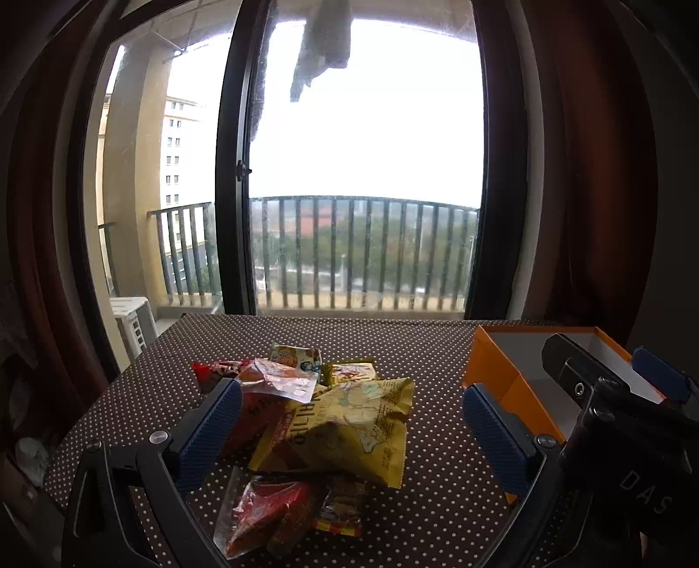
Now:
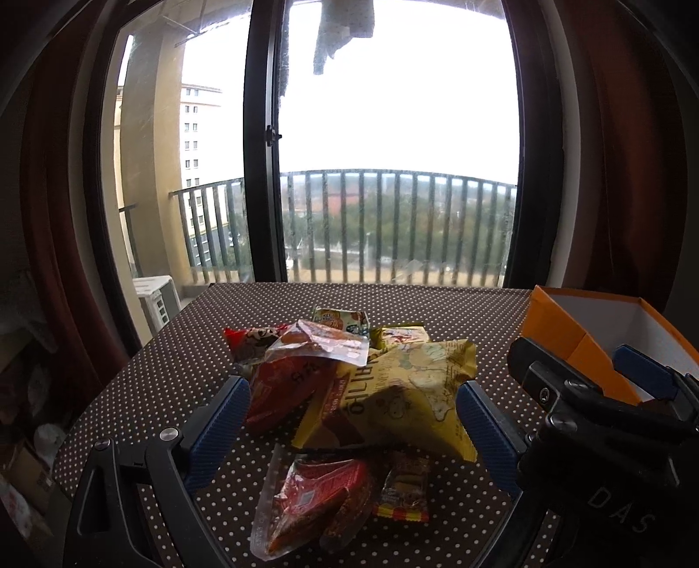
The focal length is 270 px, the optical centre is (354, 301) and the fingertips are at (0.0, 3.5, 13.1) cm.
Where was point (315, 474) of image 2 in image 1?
[267, 492]
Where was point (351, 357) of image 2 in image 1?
[297, 395]
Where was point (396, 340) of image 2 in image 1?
[343, 377]
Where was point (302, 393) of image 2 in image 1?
[257, 423]
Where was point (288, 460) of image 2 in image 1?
[245, 480]
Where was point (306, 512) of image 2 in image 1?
[255, 522]
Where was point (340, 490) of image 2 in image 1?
[282, 506]
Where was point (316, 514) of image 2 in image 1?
[264, 525]
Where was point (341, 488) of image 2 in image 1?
[283, 505]
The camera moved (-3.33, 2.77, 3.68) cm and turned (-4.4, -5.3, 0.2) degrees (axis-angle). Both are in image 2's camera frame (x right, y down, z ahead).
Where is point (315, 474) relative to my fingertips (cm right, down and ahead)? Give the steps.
Same point in image 1: (267, 492)
Lens distortion: too large to triangulate
Depth ≈ 19.0 cm
Right of the camera ≈ -3.2 cm
Down from the camera ≈ 14.3 cm
Offset = (right, down, depth) - fingertips = (-3.2, 14.3, 19.0) - (0.0, 3.5, 13.1) = (-3.2, 10.8, 5.9) cm
Is that point where the fingertips would close? no
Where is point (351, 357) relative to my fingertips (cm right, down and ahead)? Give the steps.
Same point in image 1: (297, 395)
Lens distortion: too large to triangulate
Depth ≈ 25.6 cm
Right of the camera = (x - centre x) * depth / focal length = (351 - 354) * 25.6 / 270 = -0.3 cm
Down from the camera = (y - centre y) * depth / focal length = (357 - 301) * 25.6 / 270 = 5.3 cm
Offset = (right, down, depth) - fingertips = (-0.3, 5.3, 25.6) - (0.0, 3.5, 13.1) = (-0.3, 1.8, 12.5) cm
Is that point where the fingertips would close? no
